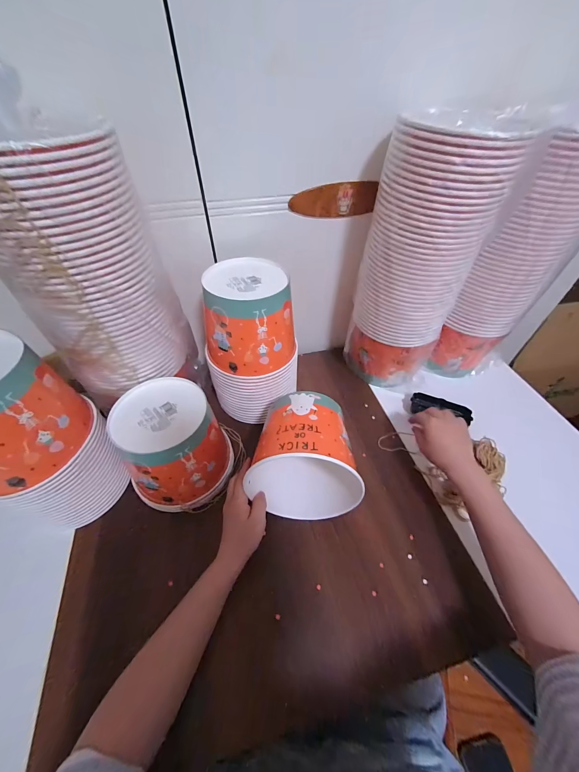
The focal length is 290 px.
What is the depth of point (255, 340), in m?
0.45
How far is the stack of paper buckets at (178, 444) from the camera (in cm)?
44.6
